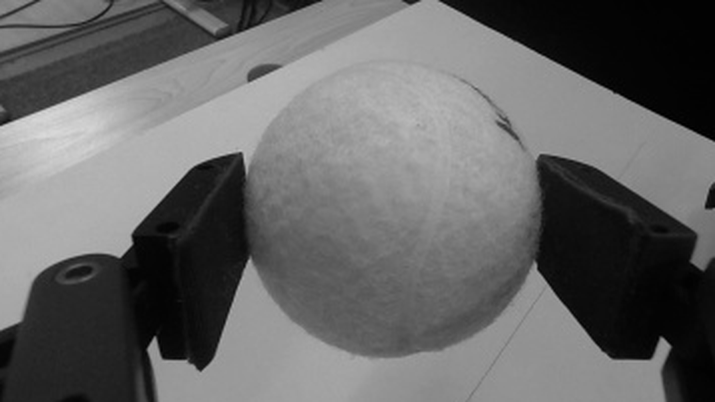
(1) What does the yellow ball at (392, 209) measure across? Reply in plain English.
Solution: About 5.6 cm, judging by the image.
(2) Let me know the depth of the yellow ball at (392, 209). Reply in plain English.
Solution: Maybe 6.6 cm.
